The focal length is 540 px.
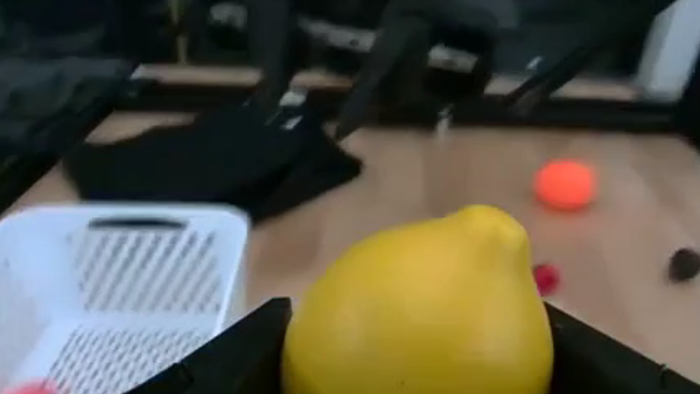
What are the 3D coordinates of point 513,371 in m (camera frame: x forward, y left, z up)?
(0.075, -0.024, -0.025)

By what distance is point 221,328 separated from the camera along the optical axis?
0.829 feet

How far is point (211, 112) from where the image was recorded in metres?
0.626

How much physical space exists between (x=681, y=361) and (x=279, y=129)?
41.6 centimetres

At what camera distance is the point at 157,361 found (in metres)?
0.330

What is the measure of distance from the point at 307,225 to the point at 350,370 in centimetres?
40.0

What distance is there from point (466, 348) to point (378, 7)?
29.3cm

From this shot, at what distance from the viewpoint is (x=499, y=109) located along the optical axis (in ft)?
2.190

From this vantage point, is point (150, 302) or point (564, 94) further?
point (564, 94)

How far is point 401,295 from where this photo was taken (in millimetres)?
76

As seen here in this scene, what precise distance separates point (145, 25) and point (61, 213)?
8.270 feet

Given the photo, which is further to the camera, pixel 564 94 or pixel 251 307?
pixel 564 94

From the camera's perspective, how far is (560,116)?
668 mm

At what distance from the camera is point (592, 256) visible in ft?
1.445

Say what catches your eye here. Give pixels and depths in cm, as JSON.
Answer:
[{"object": "yellow lemon", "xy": [420, 360], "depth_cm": 7.3}]

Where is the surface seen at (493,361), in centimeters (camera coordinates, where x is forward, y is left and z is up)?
(7.4, -2.0, -2.3)

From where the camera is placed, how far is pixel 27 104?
9.503ft

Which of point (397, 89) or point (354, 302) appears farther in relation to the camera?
point (397, 89)
